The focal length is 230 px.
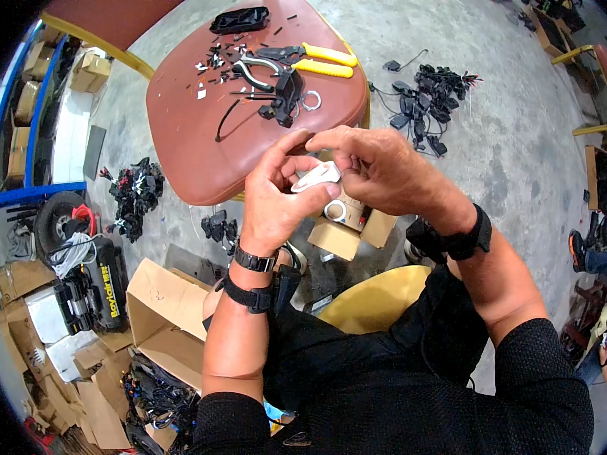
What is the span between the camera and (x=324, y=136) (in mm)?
215

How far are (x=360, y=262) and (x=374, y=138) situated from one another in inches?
24.68

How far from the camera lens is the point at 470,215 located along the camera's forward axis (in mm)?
201

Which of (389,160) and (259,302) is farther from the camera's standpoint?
(259,302)

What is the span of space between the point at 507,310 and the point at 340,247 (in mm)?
487

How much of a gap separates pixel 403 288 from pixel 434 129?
0.548 m

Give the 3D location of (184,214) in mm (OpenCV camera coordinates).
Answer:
(-503, -56, 892)

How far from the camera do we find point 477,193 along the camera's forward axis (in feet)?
2.176

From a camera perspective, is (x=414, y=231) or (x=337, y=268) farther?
(x=337, y=268)

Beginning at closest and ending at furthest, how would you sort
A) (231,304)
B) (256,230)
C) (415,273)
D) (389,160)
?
1. (389,160)
2. (256,230)
3. (231,304)
4. (415,273)

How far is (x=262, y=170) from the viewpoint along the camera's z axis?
0.245m

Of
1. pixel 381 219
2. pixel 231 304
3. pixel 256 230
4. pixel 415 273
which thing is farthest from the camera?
pixel 381 219

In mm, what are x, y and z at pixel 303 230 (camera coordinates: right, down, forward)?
(0, 9, 789)

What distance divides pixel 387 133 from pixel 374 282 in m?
0.420

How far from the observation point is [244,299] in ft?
0.892

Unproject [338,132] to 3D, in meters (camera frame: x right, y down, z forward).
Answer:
(0.032, -0.090, 0.204)

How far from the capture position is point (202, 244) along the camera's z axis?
906 mm

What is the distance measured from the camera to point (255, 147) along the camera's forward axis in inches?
12.76

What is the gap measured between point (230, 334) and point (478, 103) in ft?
3.362

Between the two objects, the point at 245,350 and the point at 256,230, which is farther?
the point at 245,350

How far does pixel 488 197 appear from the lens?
652 mm

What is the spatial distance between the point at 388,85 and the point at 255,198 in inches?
28.10

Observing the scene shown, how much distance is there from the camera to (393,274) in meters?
0.532
